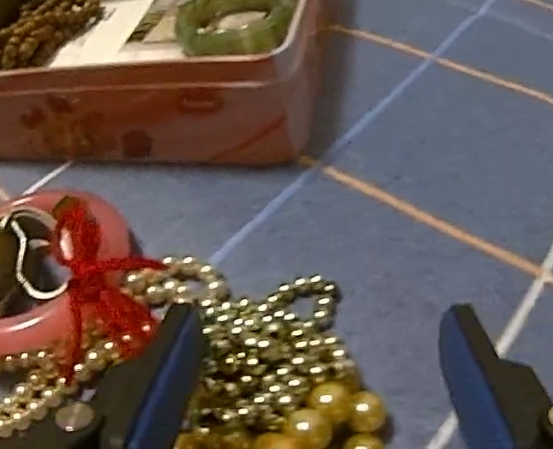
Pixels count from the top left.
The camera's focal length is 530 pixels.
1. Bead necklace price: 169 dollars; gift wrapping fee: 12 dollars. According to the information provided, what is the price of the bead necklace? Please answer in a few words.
169 dollars
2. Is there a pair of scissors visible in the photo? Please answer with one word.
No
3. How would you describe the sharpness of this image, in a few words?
Somewhat soft and blurry.
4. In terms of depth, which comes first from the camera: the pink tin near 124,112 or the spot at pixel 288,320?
spot at pixel 288,320
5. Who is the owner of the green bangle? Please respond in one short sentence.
The photo does not show who owns the green bangle.
